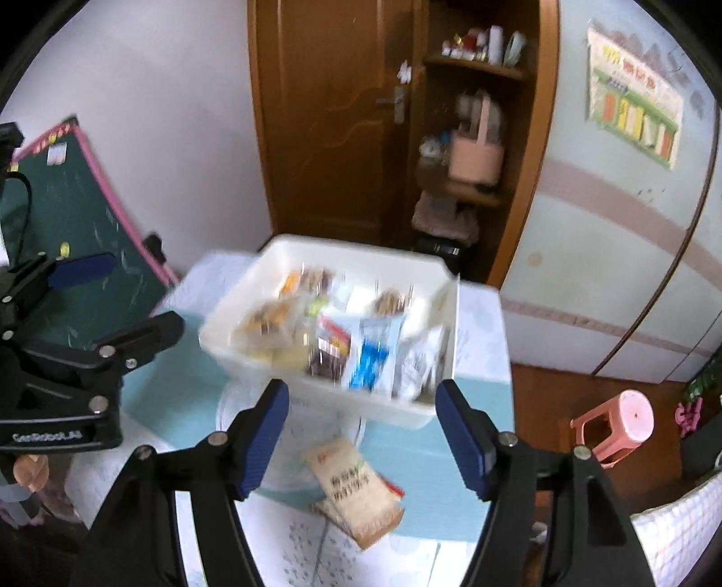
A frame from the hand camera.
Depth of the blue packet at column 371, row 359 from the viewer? 30.7 centimetres
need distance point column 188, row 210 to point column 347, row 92 92.7 centimetres
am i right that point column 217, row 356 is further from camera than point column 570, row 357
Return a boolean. false
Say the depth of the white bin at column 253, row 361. 28.7 centimetres
